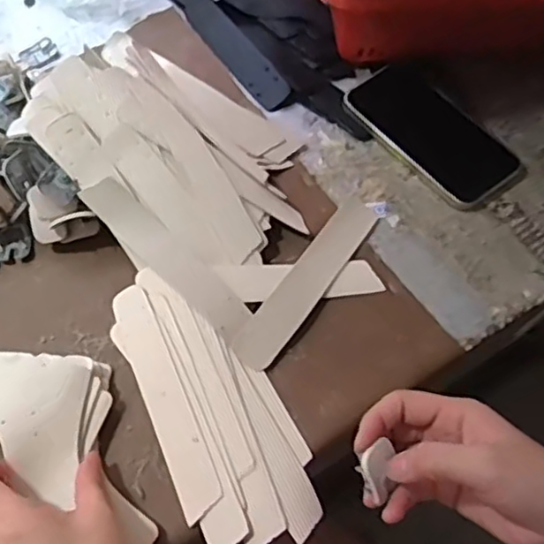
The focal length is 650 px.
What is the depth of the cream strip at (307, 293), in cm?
53.2
